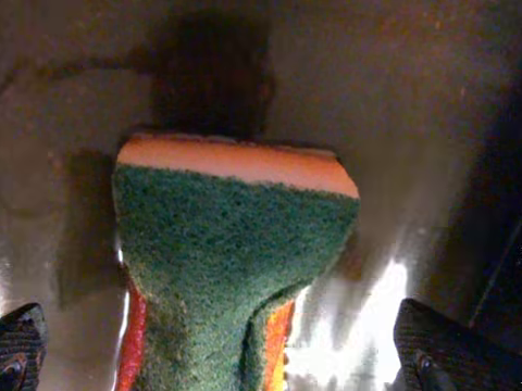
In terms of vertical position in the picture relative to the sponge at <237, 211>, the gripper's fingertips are further down.
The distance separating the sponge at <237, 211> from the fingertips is 36 millimetres.
